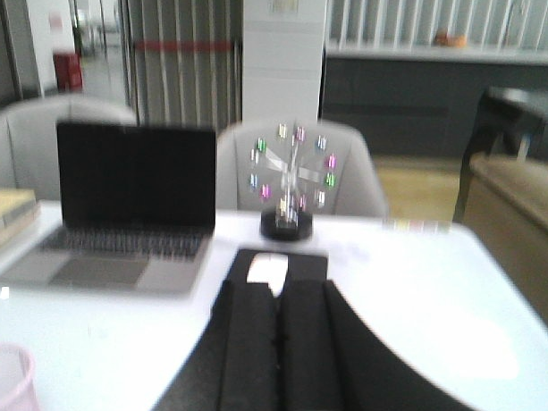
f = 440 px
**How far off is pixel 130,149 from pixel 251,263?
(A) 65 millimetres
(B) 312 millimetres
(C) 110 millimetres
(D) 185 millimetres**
B

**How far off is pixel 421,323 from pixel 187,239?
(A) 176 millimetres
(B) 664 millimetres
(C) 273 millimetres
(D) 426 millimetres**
D

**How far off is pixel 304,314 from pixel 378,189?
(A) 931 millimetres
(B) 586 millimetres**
A

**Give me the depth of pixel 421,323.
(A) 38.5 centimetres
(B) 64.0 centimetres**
B

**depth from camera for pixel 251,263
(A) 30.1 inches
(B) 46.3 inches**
A

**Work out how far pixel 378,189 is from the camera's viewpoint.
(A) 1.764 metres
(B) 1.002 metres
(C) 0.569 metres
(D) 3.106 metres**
B

